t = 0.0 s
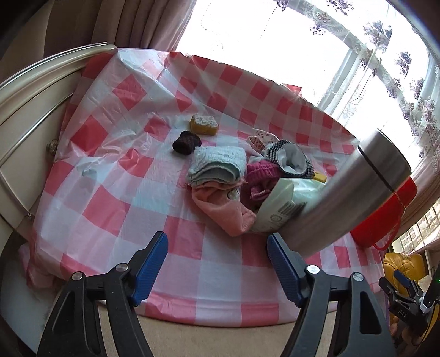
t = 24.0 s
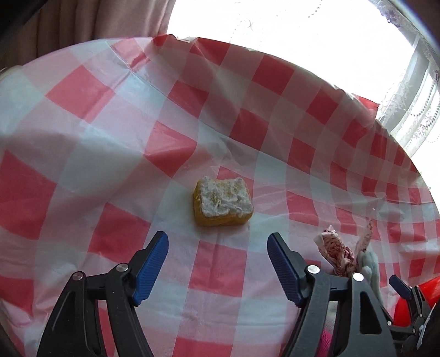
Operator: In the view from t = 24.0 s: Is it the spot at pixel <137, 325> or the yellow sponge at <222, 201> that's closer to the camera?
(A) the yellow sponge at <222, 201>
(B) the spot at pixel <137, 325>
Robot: B
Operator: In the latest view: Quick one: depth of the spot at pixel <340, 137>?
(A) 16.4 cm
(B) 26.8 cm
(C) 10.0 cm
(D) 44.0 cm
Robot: B
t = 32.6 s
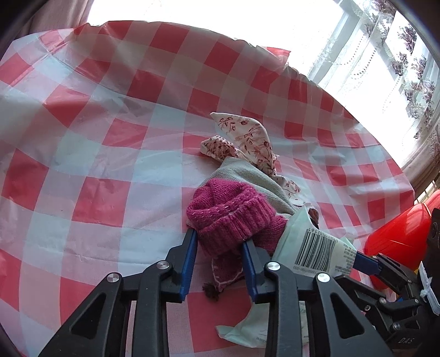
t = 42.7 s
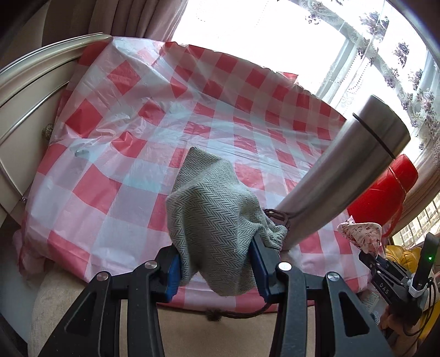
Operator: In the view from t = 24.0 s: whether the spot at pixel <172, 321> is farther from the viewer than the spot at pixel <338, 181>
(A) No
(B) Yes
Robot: A
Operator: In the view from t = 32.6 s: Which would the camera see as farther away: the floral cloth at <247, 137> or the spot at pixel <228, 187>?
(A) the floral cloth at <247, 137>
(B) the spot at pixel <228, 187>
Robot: A
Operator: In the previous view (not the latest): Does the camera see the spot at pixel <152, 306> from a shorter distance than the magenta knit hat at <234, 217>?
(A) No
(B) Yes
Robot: B
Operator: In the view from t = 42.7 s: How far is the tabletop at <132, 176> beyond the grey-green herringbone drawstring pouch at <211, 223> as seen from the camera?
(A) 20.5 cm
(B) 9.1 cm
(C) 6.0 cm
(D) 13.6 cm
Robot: D
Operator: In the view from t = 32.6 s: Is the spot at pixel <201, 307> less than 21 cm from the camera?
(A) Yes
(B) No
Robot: A
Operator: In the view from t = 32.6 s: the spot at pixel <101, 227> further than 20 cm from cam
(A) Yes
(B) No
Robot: B
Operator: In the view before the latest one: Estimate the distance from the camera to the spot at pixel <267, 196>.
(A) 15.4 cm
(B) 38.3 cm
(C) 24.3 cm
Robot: A
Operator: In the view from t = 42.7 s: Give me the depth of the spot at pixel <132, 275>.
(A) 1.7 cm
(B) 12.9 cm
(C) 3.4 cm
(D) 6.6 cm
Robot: D
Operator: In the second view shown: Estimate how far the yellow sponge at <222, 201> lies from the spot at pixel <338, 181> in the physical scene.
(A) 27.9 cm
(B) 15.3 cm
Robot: A
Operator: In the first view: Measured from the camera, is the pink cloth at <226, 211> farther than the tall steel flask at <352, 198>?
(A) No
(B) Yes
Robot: B
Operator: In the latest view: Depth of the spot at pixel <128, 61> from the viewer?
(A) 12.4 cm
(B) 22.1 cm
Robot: B
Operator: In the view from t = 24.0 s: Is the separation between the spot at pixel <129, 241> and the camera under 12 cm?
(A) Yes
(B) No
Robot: B
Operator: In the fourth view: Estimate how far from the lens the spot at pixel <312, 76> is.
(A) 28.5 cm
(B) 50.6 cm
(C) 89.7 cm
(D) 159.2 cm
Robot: B
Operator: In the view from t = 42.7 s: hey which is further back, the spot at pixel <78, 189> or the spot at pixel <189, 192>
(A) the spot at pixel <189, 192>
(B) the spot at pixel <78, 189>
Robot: B
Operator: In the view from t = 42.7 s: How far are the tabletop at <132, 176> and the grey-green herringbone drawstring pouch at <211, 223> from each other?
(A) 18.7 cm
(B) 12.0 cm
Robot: A
